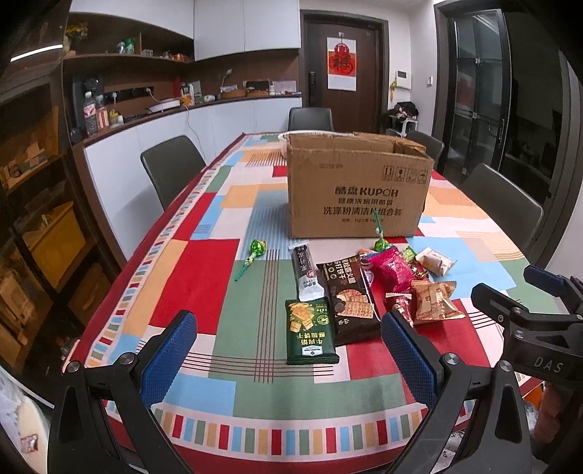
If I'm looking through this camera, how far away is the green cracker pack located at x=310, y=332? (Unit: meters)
0.23 meters.

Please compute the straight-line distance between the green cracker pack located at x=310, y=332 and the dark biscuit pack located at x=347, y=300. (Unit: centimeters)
6 centimeters.

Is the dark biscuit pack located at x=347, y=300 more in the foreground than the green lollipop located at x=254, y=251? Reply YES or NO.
YES.

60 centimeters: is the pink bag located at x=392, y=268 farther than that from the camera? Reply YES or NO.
NO.

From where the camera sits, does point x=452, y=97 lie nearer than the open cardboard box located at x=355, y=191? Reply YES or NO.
NO.

